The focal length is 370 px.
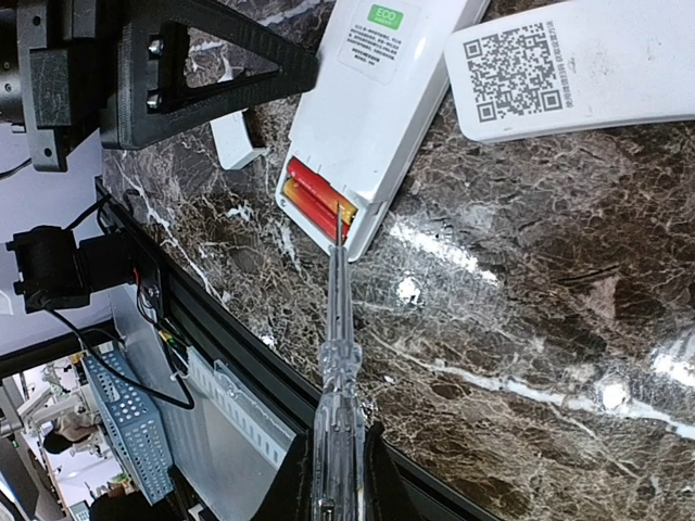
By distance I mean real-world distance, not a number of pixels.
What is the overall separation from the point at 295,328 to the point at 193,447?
37.1cm

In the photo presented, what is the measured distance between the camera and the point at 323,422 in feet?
0.288

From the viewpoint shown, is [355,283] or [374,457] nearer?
[374,457]

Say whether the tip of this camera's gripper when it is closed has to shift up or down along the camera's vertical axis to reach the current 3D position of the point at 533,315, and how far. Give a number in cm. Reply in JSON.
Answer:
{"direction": "up", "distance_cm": 3.3}

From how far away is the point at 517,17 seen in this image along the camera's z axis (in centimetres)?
8.0

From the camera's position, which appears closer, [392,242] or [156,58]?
[156,58]

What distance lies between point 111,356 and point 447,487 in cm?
65.8

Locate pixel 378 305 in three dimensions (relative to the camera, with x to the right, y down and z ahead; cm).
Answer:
(1.9, 2.0, 16.9)

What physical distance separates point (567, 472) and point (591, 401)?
39 mm

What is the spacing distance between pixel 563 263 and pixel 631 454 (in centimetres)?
8.3

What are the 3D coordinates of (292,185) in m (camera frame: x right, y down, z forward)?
(-0.020, -0.035, 0.167)

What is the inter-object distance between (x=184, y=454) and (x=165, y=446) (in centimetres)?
8.7

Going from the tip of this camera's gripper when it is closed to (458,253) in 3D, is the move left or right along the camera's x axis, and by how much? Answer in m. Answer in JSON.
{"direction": "right", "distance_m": 0.045}

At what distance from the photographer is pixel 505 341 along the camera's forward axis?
0.129 m

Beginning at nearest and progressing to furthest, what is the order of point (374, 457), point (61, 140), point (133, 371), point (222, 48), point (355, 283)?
point (374, 457) → point (61, 140) → point (355, 283) → point (222, 48) → point (133, 371)

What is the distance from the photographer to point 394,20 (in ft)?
0.356

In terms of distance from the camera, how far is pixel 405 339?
0.533 feet

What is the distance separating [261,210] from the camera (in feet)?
0.694

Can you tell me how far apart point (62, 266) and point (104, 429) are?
3099mm

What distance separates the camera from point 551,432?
0.398ft

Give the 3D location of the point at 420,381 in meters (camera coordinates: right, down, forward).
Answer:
(0.038, 0.055, 0.162)

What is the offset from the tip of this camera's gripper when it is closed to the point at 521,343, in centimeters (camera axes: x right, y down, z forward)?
(6.8, -2.1, 3.1)

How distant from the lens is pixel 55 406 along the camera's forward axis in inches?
34.75

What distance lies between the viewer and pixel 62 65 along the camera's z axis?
81mm

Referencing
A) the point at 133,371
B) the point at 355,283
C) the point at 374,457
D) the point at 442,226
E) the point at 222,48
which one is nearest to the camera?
the point at 374,457

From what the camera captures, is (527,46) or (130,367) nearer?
(527,46)

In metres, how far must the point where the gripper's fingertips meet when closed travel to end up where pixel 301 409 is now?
0.150
